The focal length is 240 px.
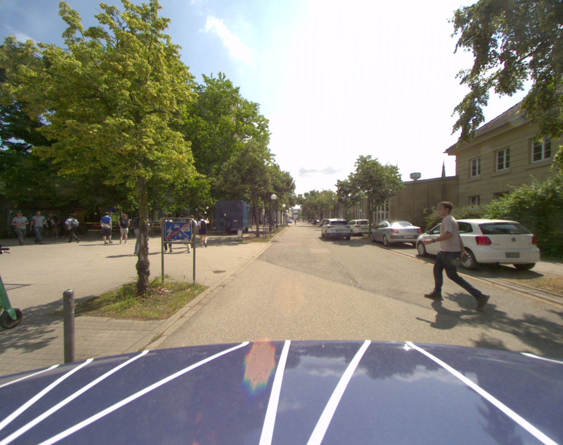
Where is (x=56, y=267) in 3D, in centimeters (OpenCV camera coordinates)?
(-749, 150, 814)

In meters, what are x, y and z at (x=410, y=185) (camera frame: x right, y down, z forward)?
(11.76, -3.35, 21.19)

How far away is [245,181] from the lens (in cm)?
1772

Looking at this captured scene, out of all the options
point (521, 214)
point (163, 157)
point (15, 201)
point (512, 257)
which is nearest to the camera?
point (163, 157)

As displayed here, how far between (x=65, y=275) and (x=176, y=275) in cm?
310

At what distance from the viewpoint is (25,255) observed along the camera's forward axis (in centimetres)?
1014

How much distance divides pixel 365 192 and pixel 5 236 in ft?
87.6

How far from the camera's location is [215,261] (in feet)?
31.6

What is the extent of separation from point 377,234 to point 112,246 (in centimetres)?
1509

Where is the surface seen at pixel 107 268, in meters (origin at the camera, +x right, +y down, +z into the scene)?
(-5.69, 1.53, 7.96)

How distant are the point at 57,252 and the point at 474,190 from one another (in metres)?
27.6

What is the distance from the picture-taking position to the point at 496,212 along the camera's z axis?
10.4 m

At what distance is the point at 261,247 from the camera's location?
14.2 metres

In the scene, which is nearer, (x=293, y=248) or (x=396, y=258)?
(x=396, y=258)

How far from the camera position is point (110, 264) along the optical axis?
869cm

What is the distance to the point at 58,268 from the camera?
26.4ft

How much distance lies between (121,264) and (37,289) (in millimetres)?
2976

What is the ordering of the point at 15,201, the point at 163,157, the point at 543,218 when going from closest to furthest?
the point at 163,157 → the point at 543,218 → the point at 15,201

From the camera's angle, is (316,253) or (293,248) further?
(293,248)

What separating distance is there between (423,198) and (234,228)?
17.3 m

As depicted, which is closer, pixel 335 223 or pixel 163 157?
pixel 163 157

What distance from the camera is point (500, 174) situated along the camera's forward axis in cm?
1645

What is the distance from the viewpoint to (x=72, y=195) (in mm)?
18059
